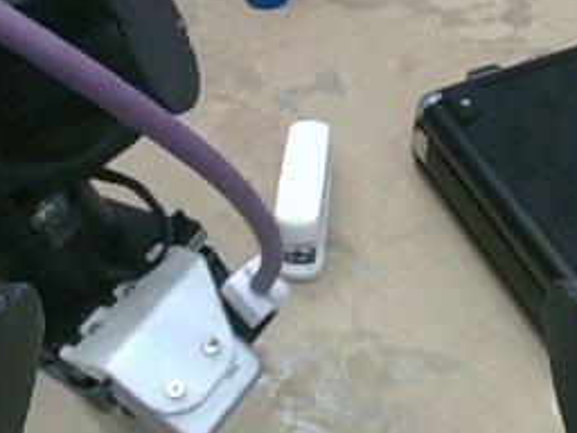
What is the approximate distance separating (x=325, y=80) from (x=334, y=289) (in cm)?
19.0

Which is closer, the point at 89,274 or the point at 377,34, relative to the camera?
the point at 89,274

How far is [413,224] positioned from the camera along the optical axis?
56.3 centimetres

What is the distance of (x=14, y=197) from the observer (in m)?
0.321

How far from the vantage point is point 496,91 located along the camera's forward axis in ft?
1.812

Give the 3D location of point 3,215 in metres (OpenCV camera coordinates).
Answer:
(-0.103, 0.000, 0.322)

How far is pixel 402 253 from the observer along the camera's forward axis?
1.799 feet

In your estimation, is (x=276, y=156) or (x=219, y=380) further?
(x=276, y=156)

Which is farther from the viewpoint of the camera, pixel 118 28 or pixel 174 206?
pixel 174 206

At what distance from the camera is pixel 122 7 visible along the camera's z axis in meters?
0.280

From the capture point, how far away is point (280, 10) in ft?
2.344

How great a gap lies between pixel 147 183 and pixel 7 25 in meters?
0.361

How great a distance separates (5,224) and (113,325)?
55 mm

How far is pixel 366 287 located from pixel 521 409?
115mm

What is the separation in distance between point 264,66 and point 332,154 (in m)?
0.106

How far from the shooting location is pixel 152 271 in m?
0.350

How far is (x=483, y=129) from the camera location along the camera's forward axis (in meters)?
0.531

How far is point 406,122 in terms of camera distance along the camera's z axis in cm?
62.4

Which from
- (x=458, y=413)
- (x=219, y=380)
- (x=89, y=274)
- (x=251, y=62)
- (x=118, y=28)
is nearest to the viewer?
(x=118, y=28)

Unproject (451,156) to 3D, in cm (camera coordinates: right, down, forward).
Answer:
(9.8, -3.6, 53.1)

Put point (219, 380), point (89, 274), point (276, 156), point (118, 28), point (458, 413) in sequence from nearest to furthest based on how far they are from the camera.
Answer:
point (118, 28)
point (219, 380)
point (89, 274)
point (458, 413)
point (276, 156)

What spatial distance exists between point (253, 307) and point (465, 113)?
26.3 cm

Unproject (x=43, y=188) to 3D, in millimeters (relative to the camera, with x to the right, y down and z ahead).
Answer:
(-87, -10, 317)
